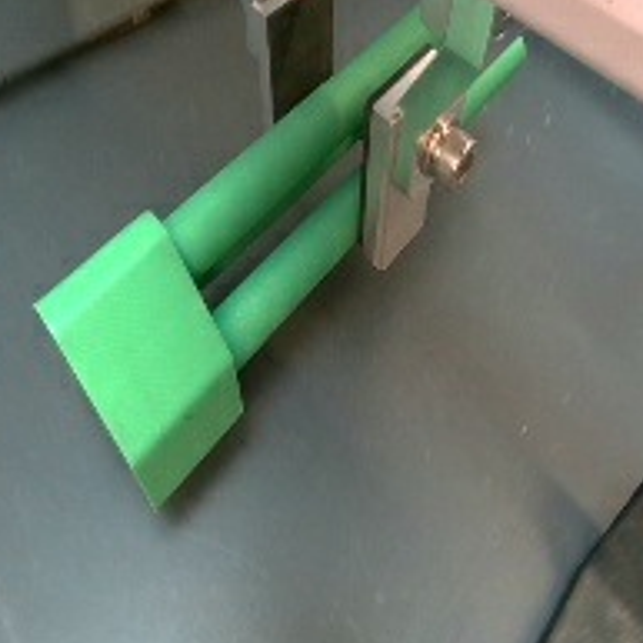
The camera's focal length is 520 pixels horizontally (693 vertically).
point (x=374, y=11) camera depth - 8.7in
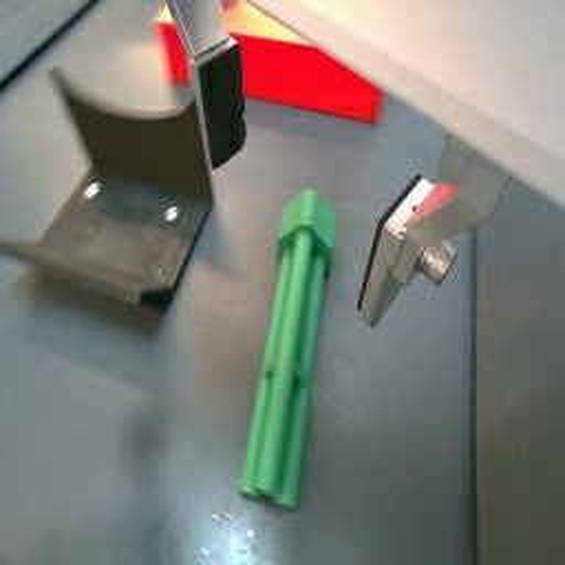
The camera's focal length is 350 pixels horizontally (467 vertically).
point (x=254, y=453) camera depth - 7.4in
